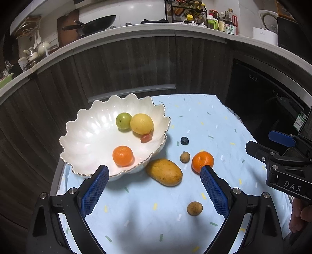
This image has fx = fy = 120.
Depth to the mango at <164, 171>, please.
21.4cm
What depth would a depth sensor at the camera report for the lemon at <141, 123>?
29.0cm
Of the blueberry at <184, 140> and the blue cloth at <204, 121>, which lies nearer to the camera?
the blueberry
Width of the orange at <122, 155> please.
4.4cm
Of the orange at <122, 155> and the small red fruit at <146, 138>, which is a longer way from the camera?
the small red fruit
